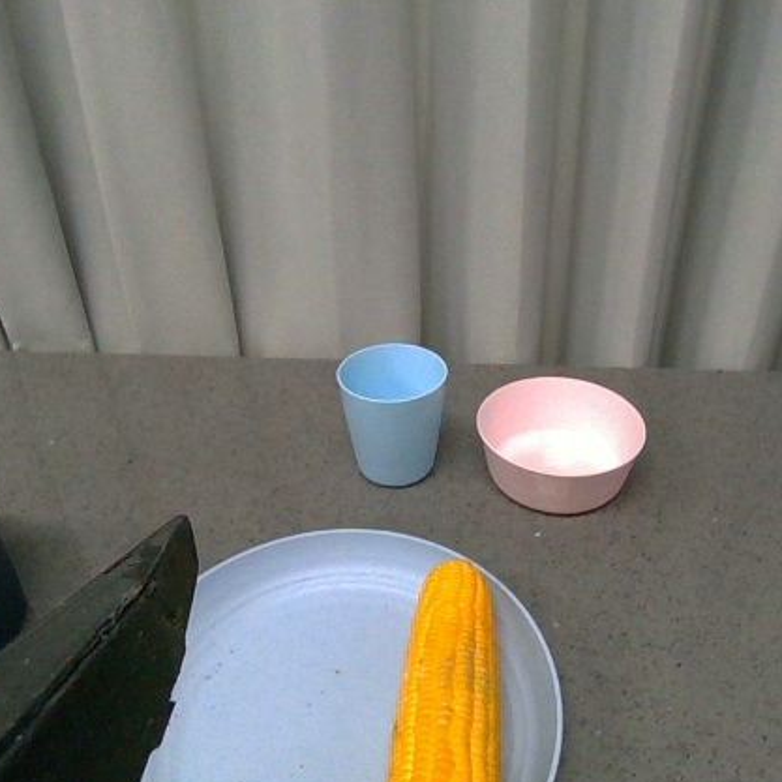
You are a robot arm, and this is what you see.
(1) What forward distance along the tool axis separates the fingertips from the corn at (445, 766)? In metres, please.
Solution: roughly 0.11 meters
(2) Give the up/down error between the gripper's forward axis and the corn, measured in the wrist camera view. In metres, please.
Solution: down 0.23 meters
